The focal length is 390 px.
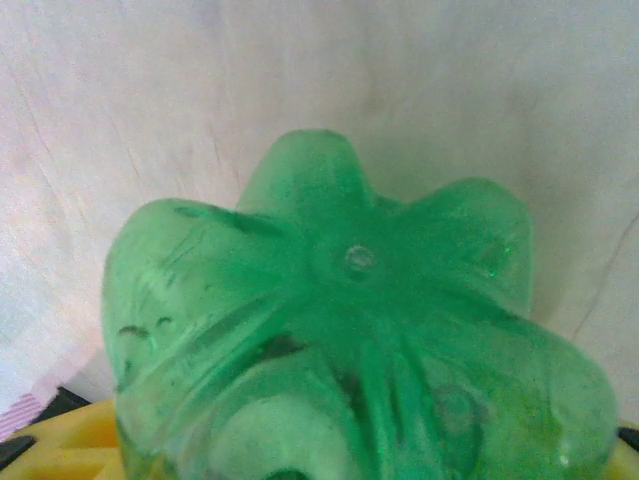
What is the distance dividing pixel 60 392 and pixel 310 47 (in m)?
0.387

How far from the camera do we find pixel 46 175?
126 millimetres

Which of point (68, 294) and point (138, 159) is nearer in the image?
point (138, 159)

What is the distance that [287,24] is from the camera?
0.209 feet

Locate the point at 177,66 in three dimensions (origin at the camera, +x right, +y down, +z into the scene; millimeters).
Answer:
(-27, -35, 78)

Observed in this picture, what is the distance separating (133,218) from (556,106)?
11.0cm

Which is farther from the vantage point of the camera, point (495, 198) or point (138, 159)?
point (138, 159)

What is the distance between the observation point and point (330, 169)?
2.98 inches

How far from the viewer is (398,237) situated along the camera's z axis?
7.3 cm

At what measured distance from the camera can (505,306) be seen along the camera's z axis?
7.6cm

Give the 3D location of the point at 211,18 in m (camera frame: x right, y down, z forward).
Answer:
(-0.018, -0.039, 0.068)

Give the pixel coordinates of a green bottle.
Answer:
(359,341)

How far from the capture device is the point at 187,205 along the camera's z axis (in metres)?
0.102

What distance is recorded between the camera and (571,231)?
0.066m

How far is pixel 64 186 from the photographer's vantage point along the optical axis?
12.5 cm

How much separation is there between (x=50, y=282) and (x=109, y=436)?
0.491 feet

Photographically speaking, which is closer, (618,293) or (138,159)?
(618,293)

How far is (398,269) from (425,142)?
2.2 centimetres
